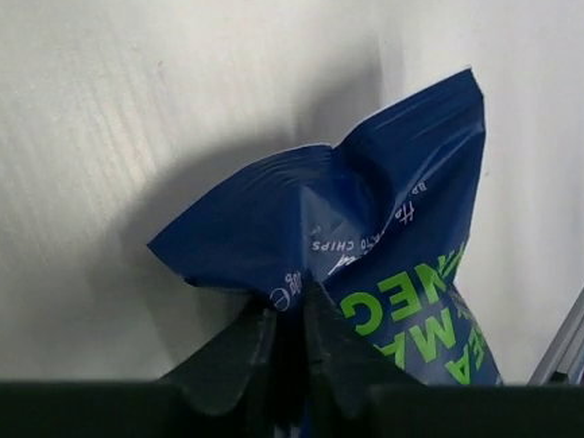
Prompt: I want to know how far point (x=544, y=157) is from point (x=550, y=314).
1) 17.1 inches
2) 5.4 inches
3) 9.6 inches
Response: 2

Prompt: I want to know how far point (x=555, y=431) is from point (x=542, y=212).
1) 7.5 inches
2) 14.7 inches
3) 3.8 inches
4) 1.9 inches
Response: 2

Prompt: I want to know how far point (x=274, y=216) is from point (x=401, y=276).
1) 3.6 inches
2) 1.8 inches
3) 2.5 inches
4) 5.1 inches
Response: 2

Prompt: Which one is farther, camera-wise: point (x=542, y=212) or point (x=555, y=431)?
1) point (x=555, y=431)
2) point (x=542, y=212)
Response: 2

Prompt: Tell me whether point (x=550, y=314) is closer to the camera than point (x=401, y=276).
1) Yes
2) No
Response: 2

